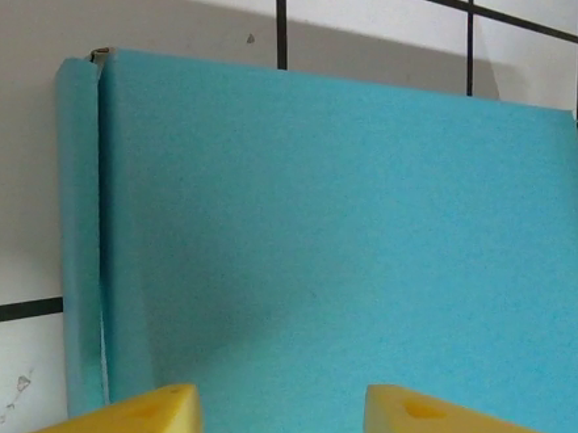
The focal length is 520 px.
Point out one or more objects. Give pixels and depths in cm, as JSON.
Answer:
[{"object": "narrow folded strip", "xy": [79, 230], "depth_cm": 10.8}, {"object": "paper box", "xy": [378, 256], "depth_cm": 12.5}]

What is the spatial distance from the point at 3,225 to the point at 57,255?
0.014 m

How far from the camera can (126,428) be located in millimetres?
72

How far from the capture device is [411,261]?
0.131 metres

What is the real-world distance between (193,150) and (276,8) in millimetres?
76

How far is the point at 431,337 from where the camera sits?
0.128 m

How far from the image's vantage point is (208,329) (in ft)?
0.328

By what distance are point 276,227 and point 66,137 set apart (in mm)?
49

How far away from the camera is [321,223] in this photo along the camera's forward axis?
0.117 meters

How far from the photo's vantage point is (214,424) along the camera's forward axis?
0.095 metres

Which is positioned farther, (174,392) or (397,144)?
(397,144)

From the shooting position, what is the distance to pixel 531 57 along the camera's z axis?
25.3 cm

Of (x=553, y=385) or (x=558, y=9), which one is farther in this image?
(x=558, y=9)

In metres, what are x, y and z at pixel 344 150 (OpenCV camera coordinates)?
(0.013, -0.016, 0.127)

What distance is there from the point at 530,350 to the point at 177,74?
0.395ft

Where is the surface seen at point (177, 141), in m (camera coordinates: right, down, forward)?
(-0.023, -0.015, 0.106)

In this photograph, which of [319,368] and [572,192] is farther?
[572,192]

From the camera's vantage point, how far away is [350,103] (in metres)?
0.133
